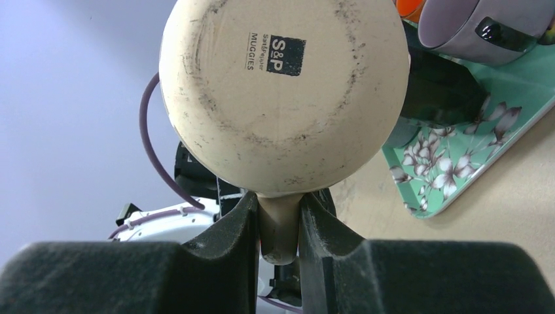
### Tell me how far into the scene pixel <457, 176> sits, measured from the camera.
around 339mm

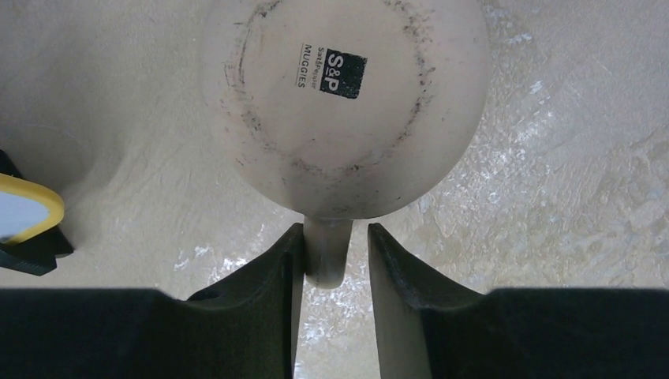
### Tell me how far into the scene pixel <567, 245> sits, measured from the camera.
around 189mm

